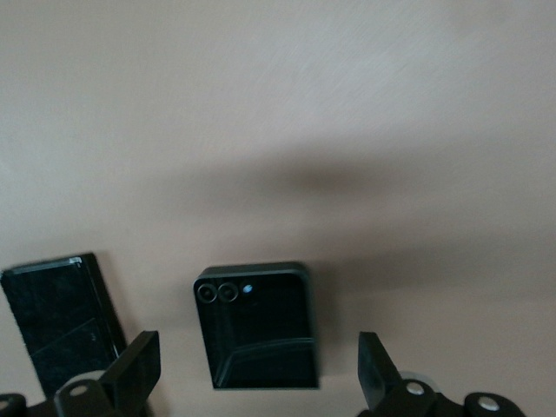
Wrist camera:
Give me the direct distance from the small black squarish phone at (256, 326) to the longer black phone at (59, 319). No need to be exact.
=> The actual distance between the small black squarish phone at (256, 326) and the longer black phone at (59, 319) is close to 14 cm.
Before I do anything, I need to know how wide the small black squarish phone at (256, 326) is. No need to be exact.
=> The real-world width of the small black squarish phone at (256, 326) is close to 7 cm.
